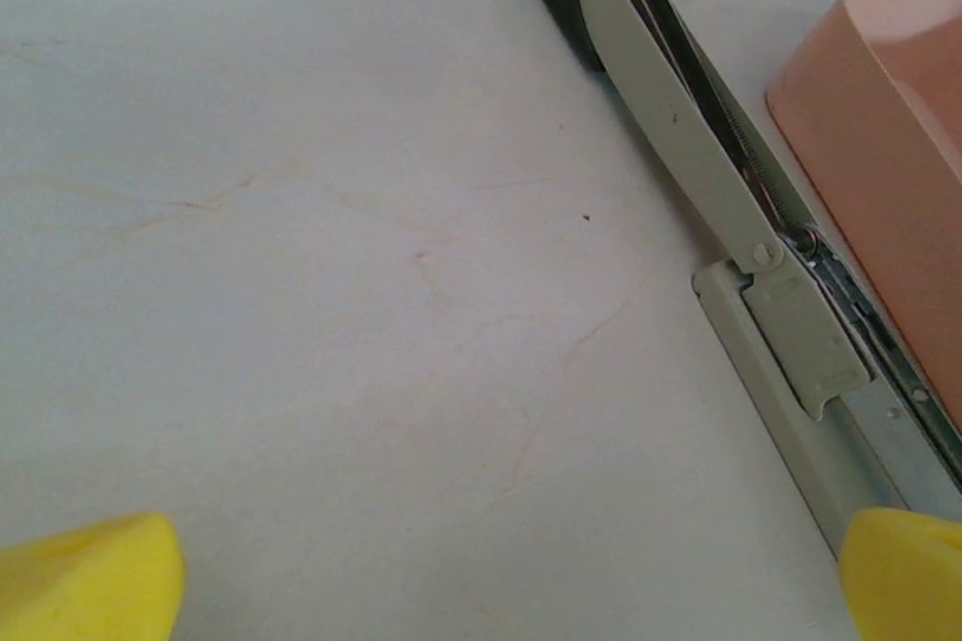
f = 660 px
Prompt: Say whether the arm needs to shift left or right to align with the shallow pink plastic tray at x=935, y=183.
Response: right

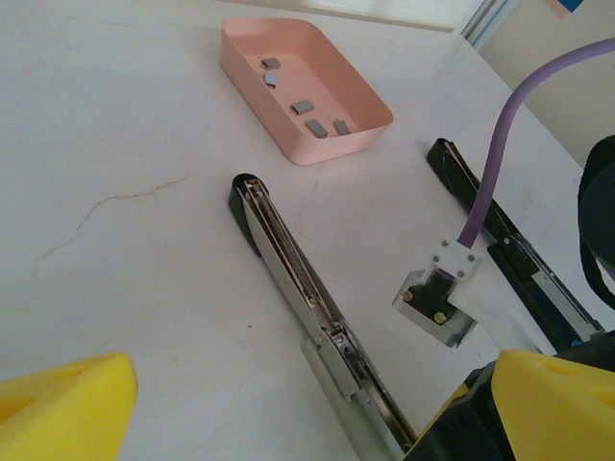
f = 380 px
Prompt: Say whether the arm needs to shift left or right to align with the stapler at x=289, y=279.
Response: left

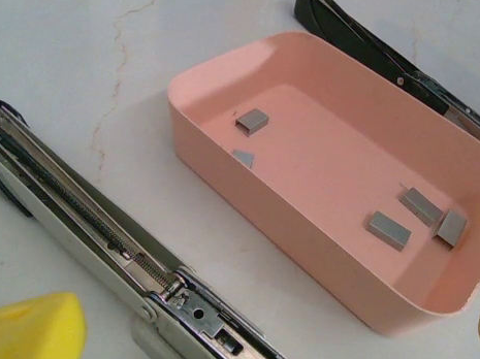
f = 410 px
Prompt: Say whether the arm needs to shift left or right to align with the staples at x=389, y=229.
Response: right

